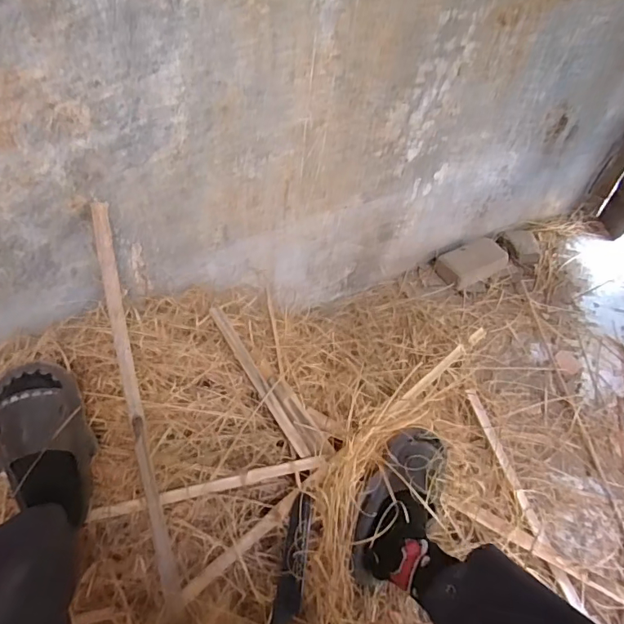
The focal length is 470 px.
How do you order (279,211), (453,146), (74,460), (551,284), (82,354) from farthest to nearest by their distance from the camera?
(551,284), (453,146), (279,211), (82,354), (74,460)

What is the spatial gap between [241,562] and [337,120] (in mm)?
787

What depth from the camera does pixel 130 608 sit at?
0.703 m

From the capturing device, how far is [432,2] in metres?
0.786

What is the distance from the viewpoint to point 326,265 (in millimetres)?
1154

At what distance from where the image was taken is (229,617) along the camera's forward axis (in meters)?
0.712

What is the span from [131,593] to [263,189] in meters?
0.715

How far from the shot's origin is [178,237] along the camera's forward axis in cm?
86.7

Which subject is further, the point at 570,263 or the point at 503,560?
the point at 570,263

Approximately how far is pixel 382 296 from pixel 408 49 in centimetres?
63.2

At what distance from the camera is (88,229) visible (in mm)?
758

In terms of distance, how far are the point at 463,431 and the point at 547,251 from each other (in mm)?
749

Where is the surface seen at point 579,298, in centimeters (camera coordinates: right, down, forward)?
(78.1, -3.9, 135.9)

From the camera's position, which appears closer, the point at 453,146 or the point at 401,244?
the point at 453,146

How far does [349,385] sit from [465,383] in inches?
11.65

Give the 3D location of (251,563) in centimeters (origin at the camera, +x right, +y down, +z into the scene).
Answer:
(-9.9, 41.4, 76.6)

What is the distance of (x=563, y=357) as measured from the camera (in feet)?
3.978

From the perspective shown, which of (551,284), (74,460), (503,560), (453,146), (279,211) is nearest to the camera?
(503,560)

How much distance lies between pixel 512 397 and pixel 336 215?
603 millimetres

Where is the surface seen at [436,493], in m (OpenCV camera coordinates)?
(0.212, 0.310, 0.794)

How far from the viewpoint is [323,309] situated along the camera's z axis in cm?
123.7

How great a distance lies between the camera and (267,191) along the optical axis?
0.898 metres

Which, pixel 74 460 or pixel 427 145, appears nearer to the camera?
pixel 74 460
